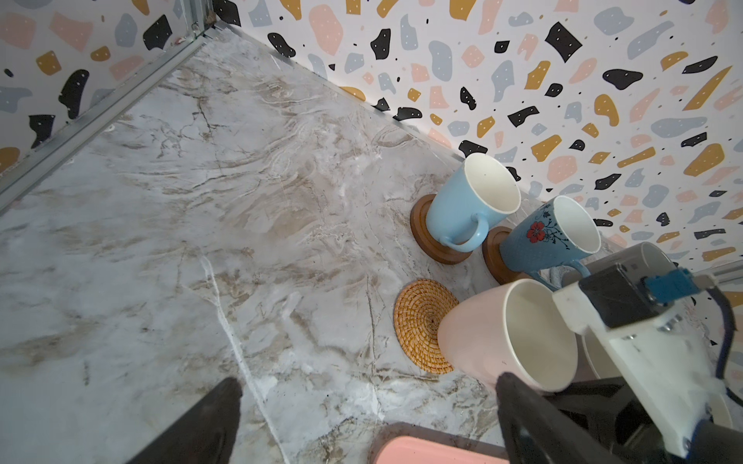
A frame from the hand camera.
**Figure out the distance from the fingertips to the rattan coaster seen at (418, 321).**
I'd put it at 231 millimeters.

**How far is it, along the gripper's heading, from the fingertips to the pink mug?**
Close to 98 millimeters.

**Where is the pink mug left-right relative to the gripper fingers, and how far?**
90 millimeters right, approximately.

